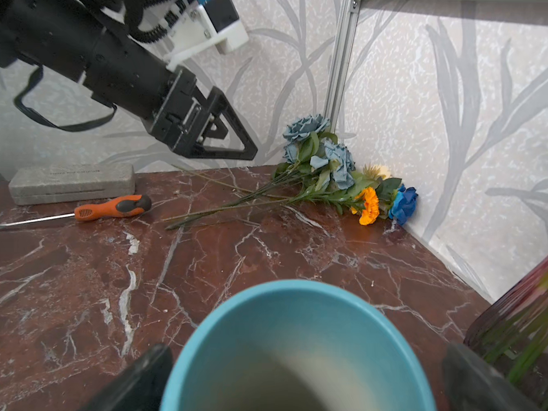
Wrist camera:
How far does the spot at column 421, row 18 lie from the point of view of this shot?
Roughly 486 mm.
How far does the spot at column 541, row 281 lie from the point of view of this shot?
Roughly 237 mm.
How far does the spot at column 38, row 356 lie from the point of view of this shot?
Roughly 296 mm.
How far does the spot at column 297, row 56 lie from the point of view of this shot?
Roughly 673 mm.
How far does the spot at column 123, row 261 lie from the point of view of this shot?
Roughly 405 mm.
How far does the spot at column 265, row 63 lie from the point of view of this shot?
Roughly 658 mm.
